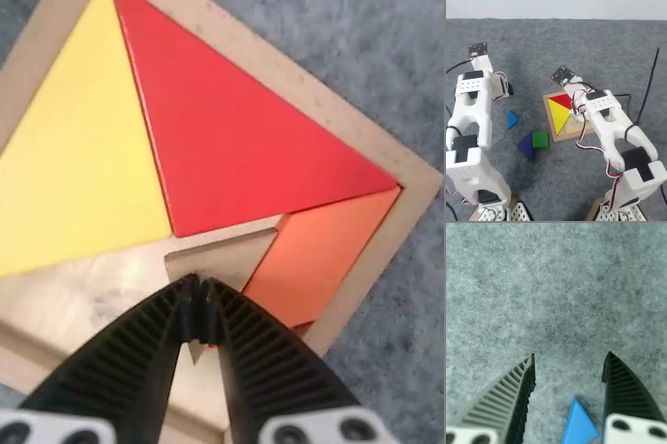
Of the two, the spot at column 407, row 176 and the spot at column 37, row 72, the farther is the spot at column 407, row 176.
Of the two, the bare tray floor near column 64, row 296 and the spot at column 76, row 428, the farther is the bare tray floor near column 64, row 296.
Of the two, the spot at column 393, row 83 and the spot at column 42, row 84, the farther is the spot at column 393, row 83.
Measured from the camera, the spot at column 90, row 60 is 116 mm away.
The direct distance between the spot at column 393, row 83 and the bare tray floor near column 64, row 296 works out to 125 mm.
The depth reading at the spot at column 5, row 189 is 120 mm.
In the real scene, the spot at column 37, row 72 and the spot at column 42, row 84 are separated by 3 mm, point to point.
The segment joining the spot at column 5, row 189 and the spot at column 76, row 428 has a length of 75 mm.
